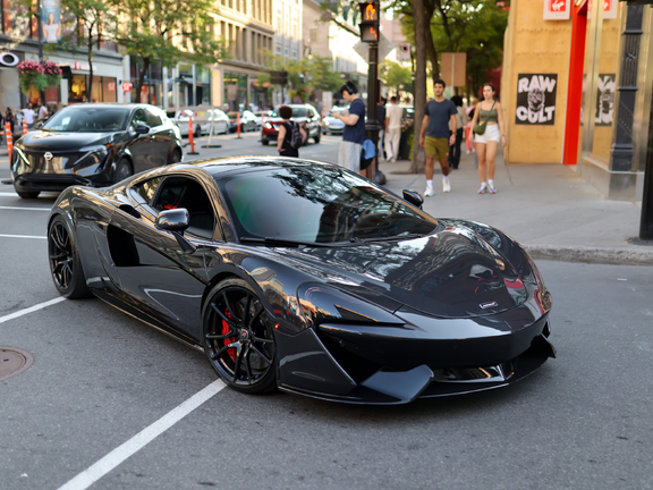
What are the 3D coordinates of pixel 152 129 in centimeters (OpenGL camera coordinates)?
(-332, 219, -1425)

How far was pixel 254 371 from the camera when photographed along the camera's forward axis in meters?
4.04

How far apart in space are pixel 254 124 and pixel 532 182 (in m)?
30.8

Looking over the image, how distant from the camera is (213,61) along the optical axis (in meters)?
46.8

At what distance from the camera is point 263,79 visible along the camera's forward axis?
7488cm

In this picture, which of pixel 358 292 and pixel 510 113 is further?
pixel 510 113

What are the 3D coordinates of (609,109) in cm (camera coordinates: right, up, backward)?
(484, 232, -1289)

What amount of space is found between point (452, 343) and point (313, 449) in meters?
0.82

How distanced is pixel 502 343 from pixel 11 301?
427cm

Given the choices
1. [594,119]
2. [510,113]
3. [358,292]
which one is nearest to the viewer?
[358,292]

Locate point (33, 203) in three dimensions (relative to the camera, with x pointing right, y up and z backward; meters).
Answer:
(-4.90, 0.69, -12.47)

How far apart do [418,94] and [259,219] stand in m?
12.6

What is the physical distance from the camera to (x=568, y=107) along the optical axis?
62.8 feet

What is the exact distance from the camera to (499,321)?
146 inches

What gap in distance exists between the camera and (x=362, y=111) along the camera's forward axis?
12.4 m

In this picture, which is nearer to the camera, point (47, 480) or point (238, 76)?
point (47, 480)

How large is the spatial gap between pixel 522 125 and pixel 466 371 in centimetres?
1730

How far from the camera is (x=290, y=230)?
14.5ft

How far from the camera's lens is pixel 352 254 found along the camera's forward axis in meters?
4.15

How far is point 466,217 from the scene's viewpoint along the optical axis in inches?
409

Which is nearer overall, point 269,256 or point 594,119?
point 269,256

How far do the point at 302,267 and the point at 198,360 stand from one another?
3.89 ft

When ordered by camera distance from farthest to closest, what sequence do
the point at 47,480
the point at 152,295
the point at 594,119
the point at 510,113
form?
1. the point at 510,113
2. the point at 594,119
3. the point at 152,295
4. the point at 47,480
